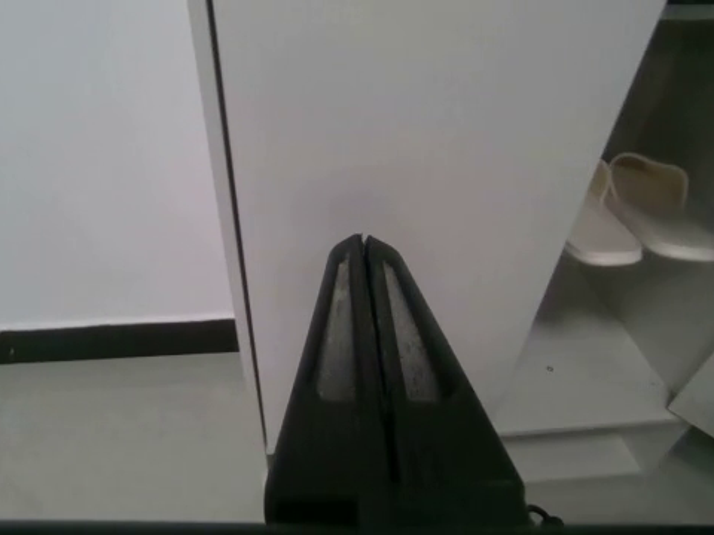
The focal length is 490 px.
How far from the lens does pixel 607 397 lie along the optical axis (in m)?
0.586

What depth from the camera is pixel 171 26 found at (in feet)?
1.536

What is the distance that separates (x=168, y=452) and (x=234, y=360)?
0.541 feet

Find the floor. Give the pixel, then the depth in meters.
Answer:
(43, 446), 0.626 meters

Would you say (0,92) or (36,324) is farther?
(36,324)

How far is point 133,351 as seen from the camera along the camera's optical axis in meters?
0.726

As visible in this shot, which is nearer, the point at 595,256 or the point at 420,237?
the point at 420,237

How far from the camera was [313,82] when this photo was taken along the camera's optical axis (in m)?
0.249

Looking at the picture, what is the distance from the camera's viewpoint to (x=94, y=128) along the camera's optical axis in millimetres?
519

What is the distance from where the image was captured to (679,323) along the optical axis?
57.5cm

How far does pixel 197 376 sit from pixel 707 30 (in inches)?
29.43

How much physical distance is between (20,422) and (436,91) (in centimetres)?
71.2

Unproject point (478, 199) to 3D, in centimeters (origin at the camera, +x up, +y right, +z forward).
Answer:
(4.3, 7.6, 31.8)

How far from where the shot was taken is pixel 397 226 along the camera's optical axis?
0.318m

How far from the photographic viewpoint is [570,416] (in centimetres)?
56.4

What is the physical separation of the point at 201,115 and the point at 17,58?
18.4cm

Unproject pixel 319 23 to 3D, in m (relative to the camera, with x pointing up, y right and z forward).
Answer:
(0.116, -0.018, 0.232)

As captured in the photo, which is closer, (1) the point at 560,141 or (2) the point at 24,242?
(1) the point at 560,141
